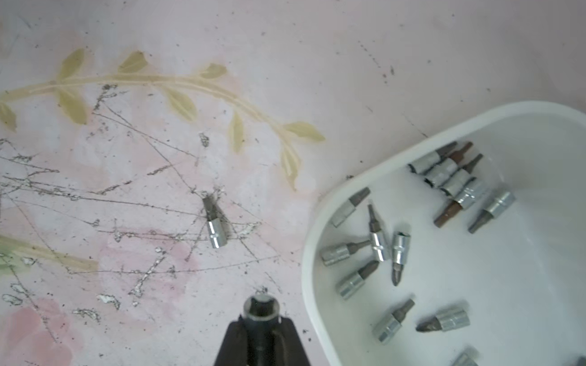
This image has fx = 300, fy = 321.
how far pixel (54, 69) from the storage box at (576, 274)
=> 36.6 cm
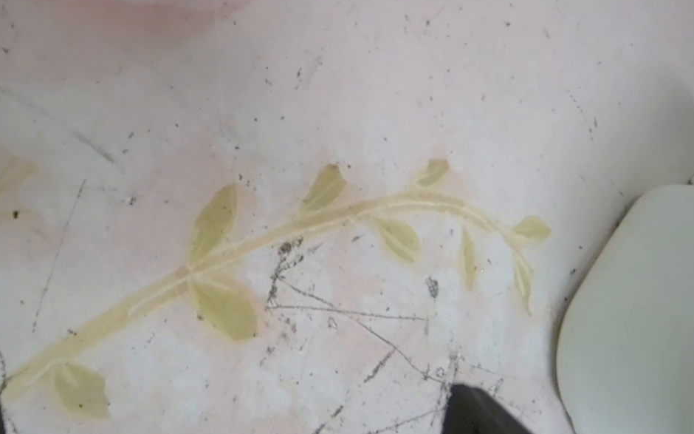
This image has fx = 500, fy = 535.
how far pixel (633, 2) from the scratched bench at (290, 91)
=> 23.4 cm
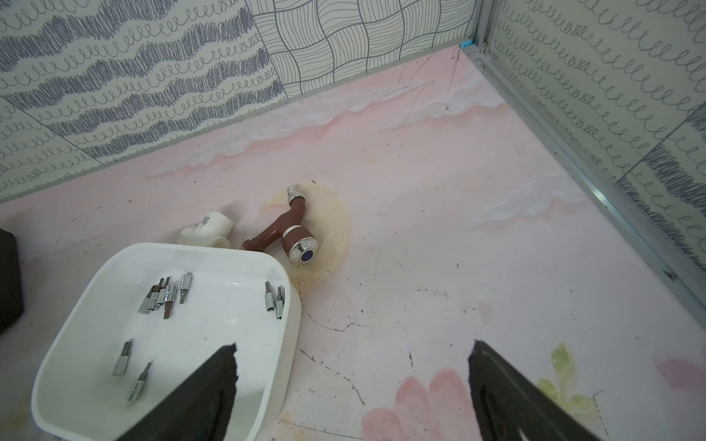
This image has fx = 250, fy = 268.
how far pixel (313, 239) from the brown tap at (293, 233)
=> 2.3 cm
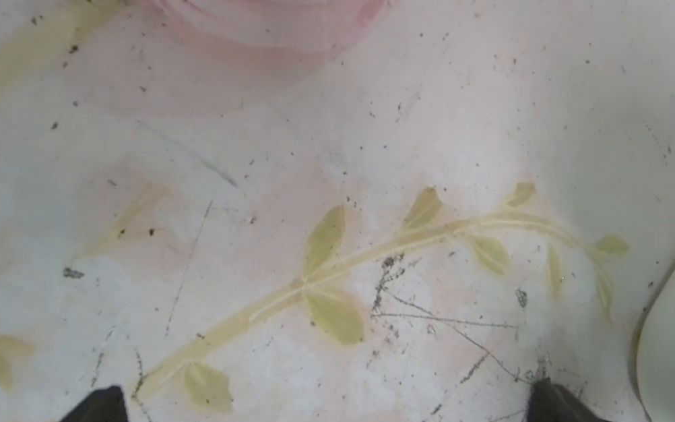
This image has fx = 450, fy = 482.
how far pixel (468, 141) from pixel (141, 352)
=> 14.4 cm
